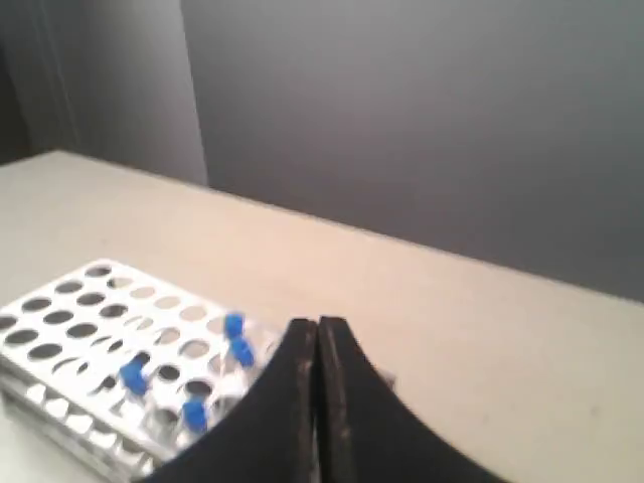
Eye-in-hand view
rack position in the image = column 60, row 303
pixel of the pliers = not in view
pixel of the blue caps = column 233, row 324
